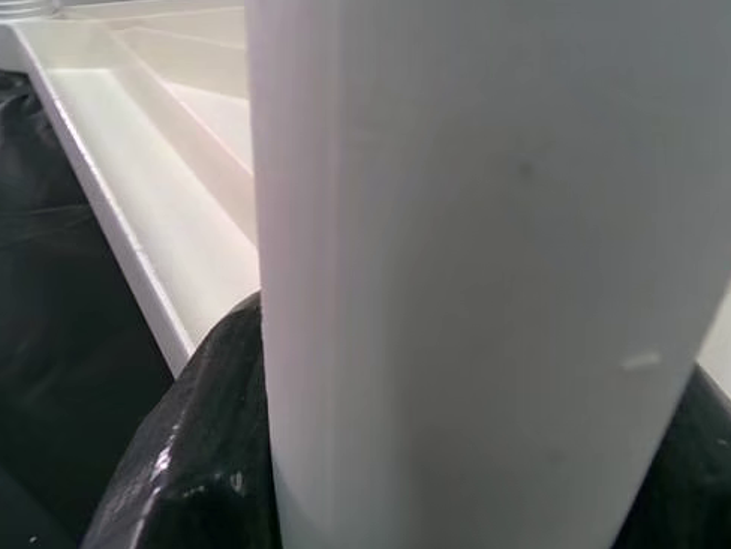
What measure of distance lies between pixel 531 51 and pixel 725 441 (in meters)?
0.043

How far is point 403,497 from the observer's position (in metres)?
0.057

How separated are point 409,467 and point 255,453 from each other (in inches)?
0.59

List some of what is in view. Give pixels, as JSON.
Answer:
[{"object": "leg", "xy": [483, 261]}]

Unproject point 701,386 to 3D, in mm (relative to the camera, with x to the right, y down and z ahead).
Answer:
(35, 11, 63)

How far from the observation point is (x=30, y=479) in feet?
0.707

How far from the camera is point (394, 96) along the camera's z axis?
0.047 meters

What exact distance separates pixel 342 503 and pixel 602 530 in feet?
0.085

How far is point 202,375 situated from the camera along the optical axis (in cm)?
6.6

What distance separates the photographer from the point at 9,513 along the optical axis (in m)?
0.204

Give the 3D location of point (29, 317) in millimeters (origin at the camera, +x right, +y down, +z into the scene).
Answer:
(-157, 20, 282)

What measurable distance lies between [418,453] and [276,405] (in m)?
0.015

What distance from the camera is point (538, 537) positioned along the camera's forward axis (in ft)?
0.191

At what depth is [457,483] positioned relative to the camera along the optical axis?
0.182ft

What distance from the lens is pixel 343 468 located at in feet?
0.187
